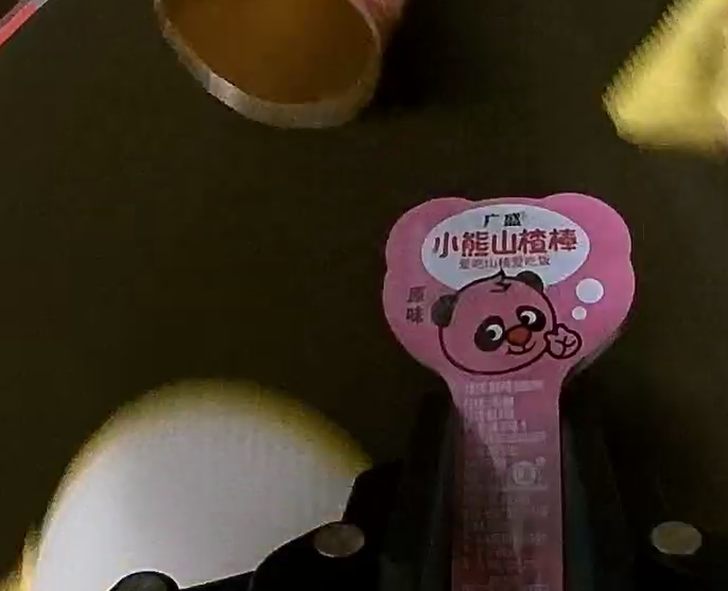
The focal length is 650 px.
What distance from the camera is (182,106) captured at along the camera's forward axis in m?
0.224

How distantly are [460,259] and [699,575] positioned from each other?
7.8 centimetres

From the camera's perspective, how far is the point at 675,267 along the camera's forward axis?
0.428 ft

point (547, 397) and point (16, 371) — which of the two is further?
point (16, 371)

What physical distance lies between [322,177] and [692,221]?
99 mm

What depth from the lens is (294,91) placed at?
0.658ft

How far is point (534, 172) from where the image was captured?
15.6 centimetres

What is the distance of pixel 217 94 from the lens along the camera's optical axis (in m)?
0.214

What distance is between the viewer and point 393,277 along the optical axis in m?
0.134

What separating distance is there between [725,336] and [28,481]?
185 millimetres

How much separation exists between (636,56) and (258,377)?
13.4 cm

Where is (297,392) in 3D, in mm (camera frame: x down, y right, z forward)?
(22, -16, 150)

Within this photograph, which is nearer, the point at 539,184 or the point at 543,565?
the point at 543,565

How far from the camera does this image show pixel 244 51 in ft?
0.673

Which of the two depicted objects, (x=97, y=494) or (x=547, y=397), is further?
(x=97, y=494)

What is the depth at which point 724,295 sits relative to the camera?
0.123 m

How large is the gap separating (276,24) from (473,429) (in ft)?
0.504

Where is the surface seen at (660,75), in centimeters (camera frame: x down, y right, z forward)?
(-5.5, 7.3, 14.4)

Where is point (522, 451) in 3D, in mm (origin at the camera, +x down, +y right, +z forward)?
(27, 27, 109)

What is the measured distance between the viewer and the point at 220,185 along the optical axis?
194 millimetres

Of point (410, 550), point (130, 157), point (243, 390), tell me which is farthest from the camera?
point (130, 157)

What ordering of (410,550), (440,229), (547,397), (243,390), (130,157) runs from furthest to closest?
(130,157) → (243,390) → (440,229) → (547,397) → (410,550)

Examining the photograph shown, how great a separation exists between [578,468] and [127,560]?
9.6cm
